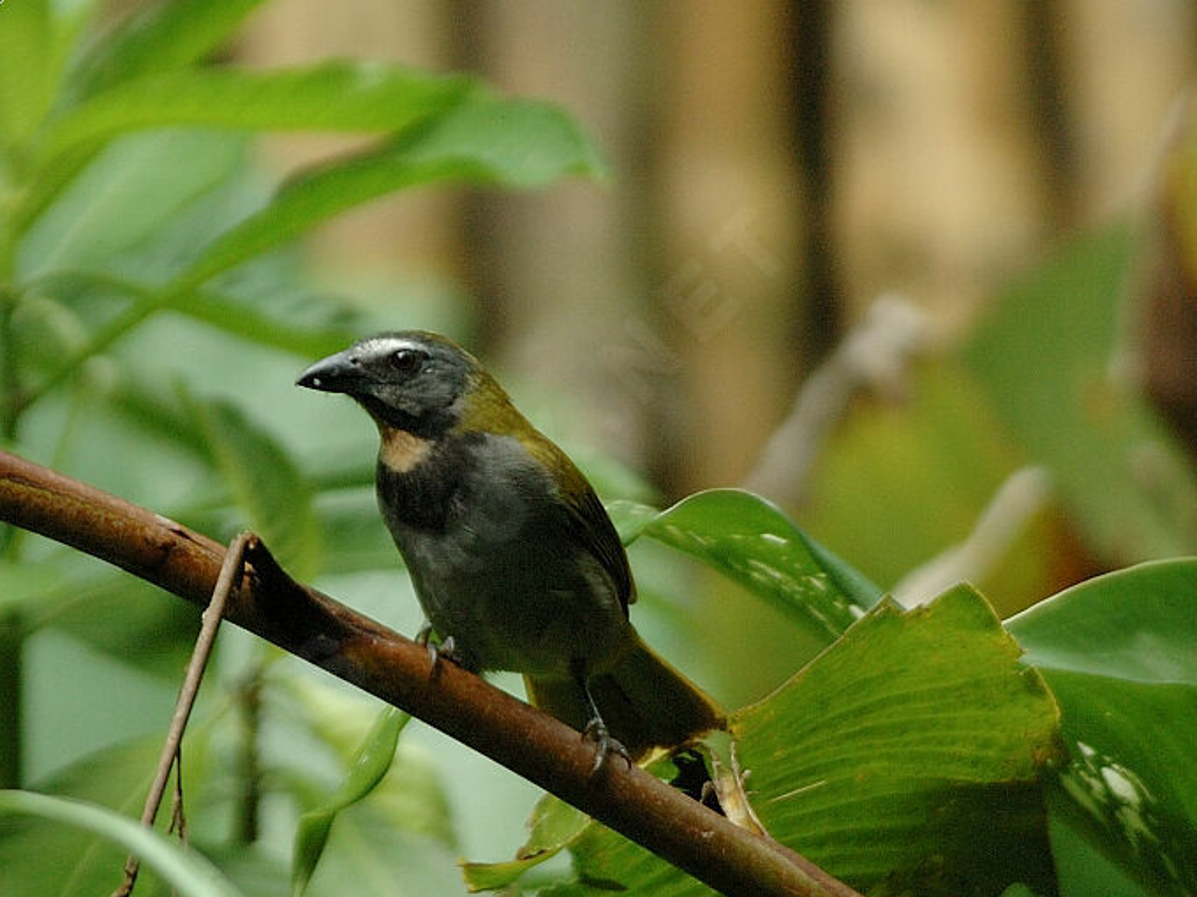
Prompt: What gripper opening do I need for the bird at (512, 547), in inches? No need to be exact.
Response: approx. 3 in

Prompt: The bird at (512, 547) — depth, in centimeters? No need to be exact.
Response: approx. 77 cm

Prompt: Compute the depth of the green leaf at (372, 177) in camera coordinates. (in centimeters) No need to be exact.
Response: approx. 79 cm

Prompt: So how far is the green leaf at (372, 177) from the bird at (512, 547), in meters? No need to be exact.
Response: approx. 0.14 m

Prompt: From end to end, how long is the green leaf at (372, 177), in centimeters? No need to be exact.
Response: approx. 20 cm

